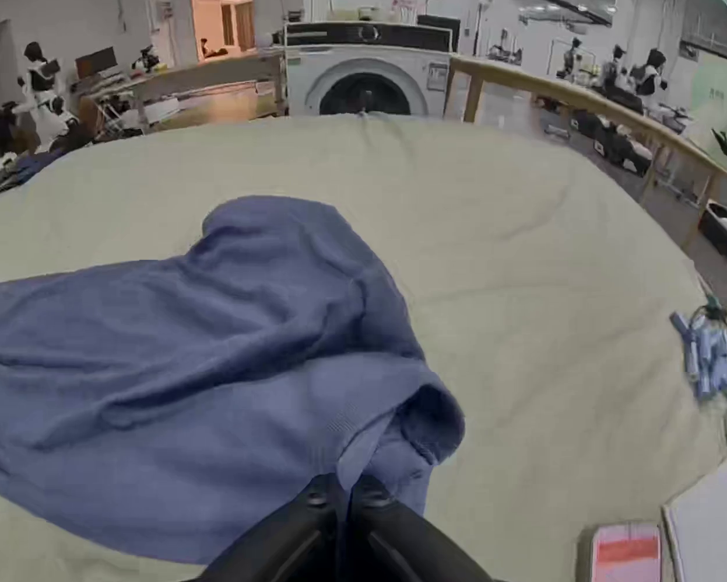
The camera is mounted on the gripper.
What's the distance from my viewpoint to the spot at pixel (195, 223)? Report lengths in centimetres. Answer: Roughly 39 centimetres
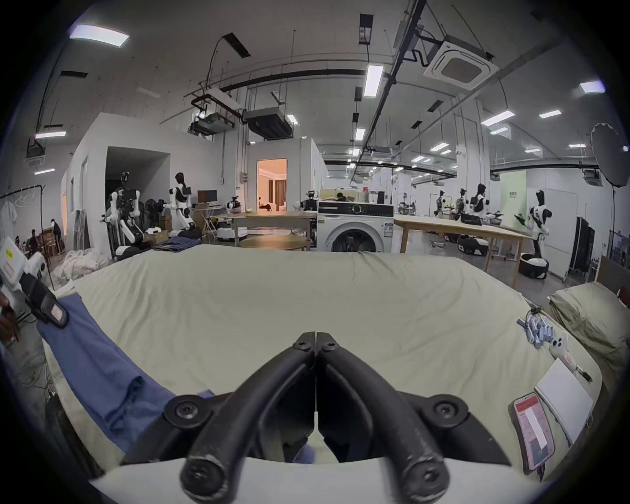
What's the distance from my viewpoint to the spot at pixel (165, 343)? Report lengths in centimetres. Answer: Roughly 28 centimetres
